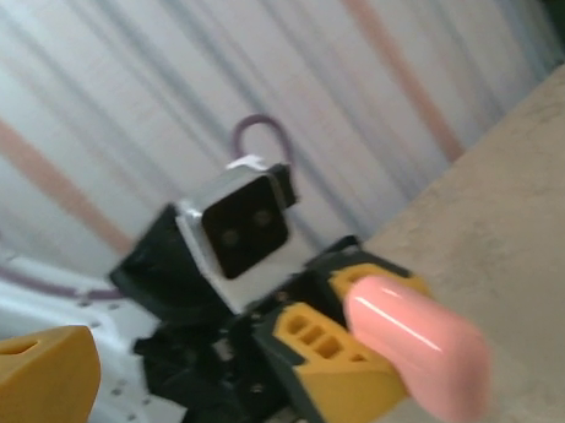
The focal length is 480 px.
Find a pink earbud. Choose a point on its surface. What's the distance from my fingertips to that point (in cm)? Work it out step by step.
Where the fingertips would meet: at (338, 350), depth ≈ 9.4 cm
Pink earbud: at (440, 356), depth ≈ 15.7 cm
Ahead = object depth − fingertip depth = 15.7 − 9.4 = 6.3 cm
Right of the fingertips ≈ 3.4 cm
Down from the fingertips ≈ 2.5 cm
Total distance = √(ahead² + right² + down²) = √(6.3² + 3.4² + 2.5²) = 7.6 cm
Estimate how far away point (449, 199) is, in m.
0.745
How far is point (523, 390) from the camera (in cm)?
44.4
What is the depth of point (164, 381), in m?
0.338
